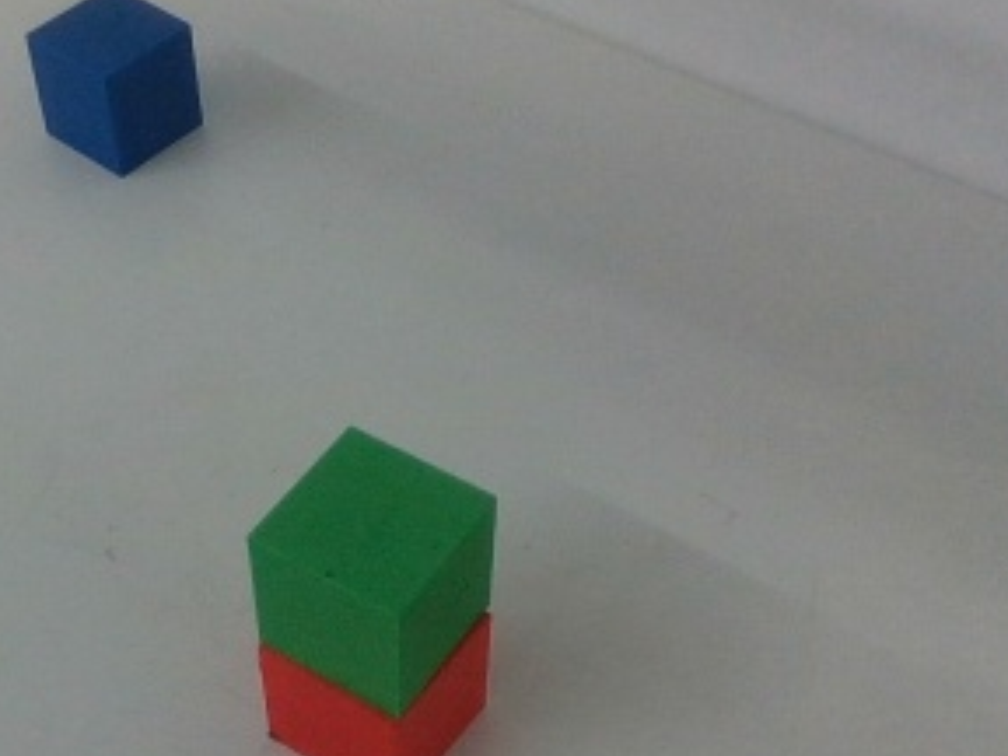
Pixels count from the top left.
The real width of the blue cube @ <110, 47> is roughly 7.3 cm.
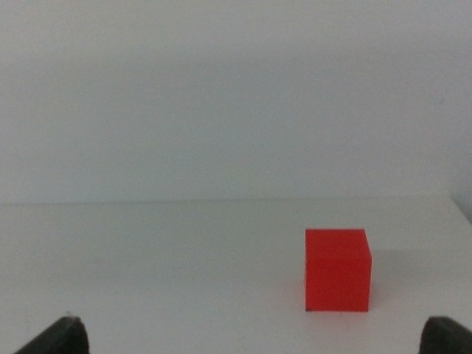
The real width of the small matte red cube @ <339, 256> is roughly 4.9 cm.
